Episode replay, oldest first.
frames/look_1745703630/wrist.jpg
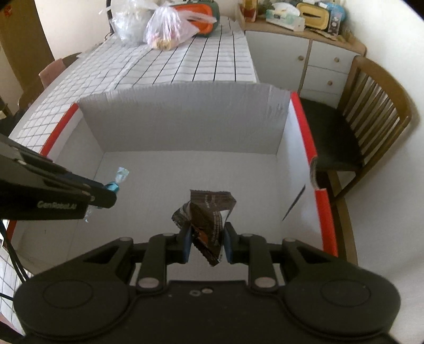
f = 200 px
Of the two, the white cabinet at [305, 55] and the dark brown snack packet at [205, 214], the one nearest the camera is the dark brown snack packet.
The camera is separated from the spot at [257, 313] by 0.043 metres.
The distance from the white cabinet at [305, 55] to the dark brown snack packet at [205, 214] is 0.882 metres.
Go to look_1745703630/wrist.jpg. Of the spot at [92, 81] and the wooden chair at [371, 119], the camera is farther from the wooden chair at [371, 119].
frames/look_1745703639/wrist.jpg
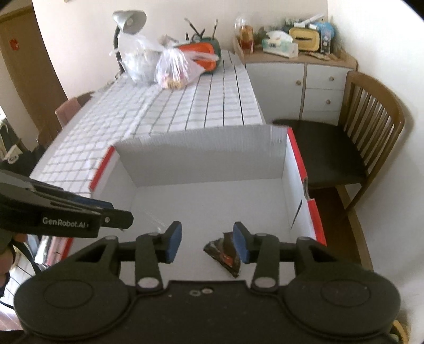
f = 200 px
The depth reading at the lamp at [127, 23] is 0.612 metres.
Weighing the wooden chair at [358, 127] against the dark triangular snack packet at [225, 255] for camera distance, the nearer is the dark triangular snack packet.
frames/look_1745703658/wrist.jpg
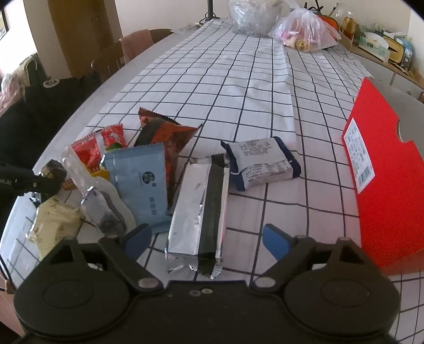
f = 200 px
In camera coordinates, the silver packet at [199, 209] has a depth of 0.172 metres.
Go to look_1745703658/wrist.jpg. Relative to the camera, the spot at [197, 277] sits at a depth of 0.155 metres.
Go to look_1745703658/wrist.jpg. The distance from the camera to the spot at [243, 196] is 0.201 metres.
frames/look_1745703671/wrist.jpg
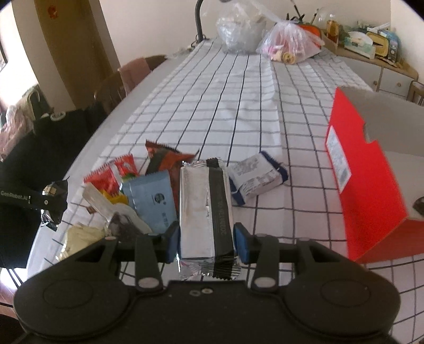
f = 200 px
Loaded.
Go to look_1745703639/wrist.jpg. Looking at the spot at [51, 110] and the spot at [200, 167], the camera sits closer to the spot at [200, 167].
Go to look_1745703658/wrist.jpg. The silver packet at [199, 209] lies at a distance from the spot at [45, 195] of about 0.206 metres.
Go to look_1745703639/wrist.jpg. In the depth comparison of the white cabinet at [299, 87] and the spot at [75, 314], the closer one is the spot at [75, 314].
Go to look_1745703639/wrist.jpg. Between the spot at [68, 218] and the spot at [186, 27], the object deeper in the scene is the spot at [186, 27].
